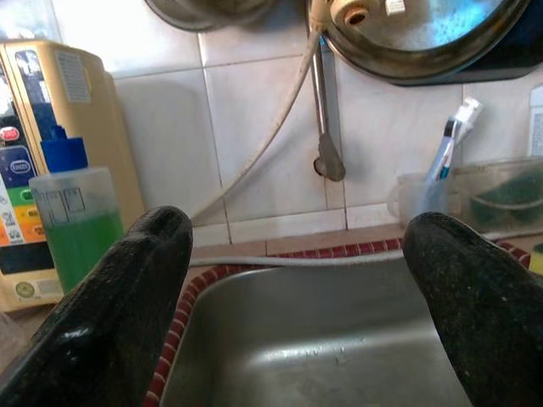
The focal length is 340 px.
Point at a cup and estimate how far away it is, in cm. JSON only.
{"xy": [416, 197], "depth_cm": 49.4}
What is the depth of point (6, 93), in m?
0.321
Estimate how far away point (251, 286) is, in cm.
47.3
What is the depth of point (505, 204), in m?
0.436
